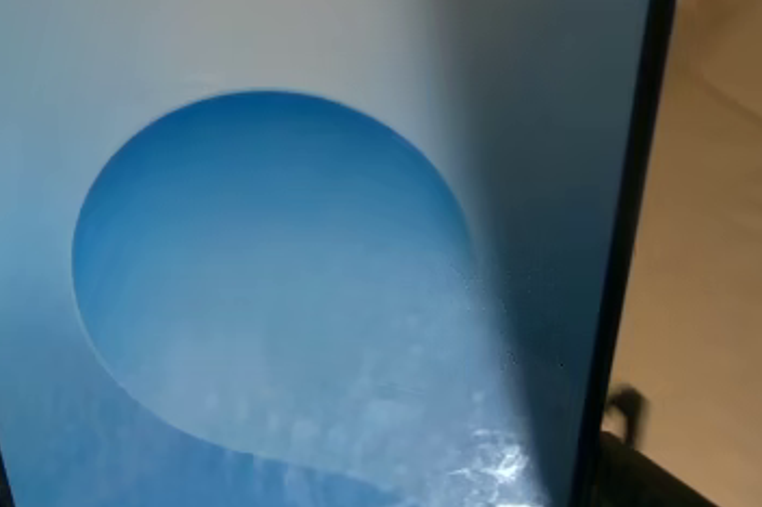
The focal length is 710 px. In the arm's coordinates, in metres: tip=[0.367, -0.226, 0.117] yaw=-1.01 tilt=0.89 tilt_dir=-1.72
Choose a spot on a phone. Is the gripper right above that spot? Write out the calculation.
Phone: pixel (271, 50)
Spot straight below the gripper: (285, 466)
Error right in the picture ≈ 0.018 m
Error up in the picture ≈ 0.049 m
Picture right, in the arm's axes = (cos(yaw), sin(yaw)) = (cos(-1.01), sin(-1.01)) = (0.532, -0.847)
Picture up, in the arm's axes = (-sin(yaw), cos(yaw)) = (0.847, 0.532)
Move = error right * picture right + error up * picture up = 0.018 * (0.532, -0.847) + 0.049 * (0.847, 0.532) = (0.051, 0.011) m
New position = tip + move = (0.367, -0.226) + (0.051, 0.011) = (0.418, -0.215) m
Distance to move = sqrt(0.051^2 + 0.011^2) = 0.052 m
Lined up (within 0.02 m)? 0.052 >= 0.02, so no
